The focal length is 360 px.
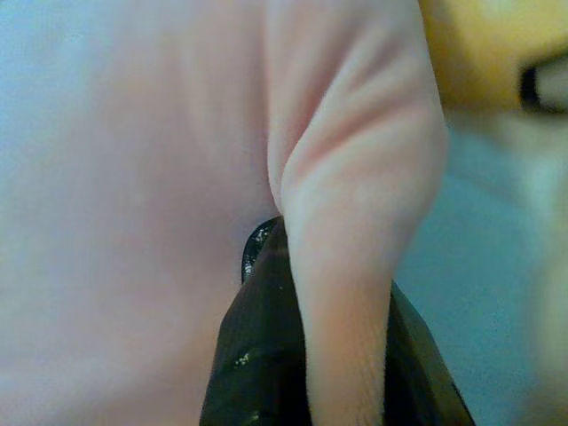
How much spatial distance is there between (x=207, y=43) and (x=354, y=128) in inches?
1.80

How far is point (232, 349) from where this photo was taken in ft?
0.200

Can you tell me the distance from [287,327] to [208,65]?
68 mm

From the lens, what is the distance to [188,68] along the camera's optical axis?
3.65 inches

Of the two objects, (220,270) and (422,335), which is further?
(220,270)

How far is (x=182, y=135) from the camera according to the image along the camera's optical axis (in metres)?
0.095

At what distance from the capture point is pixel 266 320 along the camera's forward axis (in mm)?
61

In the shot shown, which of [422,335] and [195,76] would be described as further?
[195,76]

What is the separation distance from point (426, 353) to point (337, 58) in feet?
0.203

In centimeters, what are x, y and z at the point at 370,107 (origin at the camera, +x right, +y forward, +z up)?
(1.8, 7.5, 2.1)

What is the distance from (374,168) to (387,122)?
13mm

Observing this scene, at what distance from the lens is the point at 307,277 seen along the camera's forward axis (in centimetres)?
6.2

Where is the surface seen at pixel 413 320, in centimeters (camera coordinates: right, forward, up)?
(2.3, 6.3, -1.9)

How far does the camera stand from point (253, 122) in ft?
0.300

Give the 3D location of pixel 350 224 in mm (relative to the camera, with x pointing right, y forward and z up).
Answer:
(11, 62, -3)

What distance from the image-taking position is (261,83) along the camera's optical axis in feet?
0.292

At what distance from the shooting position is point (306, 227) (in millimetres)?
64

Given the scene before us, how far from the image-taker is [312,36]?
81 mm

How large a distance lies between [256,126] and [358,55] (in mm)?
29

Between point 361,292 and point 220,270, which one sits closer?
point 361,292
